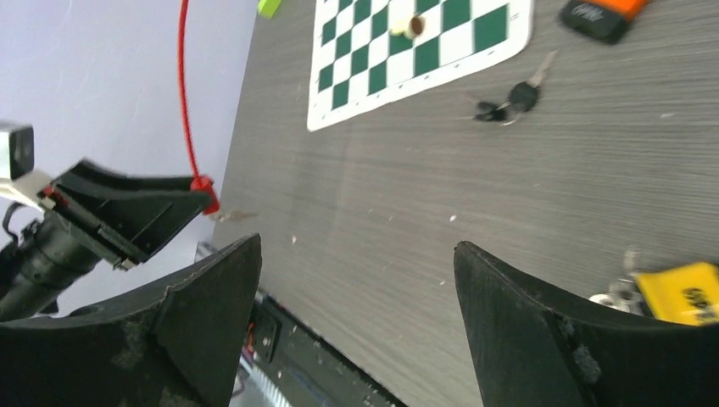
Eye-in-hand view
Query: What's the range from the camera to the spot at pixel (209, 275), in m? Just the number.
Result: 0.10
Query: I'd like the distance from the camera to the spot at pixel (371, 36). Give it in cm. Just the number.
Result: 47
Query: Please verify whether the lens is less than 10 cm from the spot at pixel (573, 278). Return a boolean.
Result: false
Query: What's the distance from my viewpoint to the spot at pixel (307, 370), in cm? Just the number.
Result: 48
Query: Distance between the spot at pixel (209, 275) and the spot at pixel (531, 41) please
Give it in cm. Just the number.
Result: 32
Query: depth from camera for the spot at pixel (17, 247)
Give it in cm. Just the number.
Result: 33
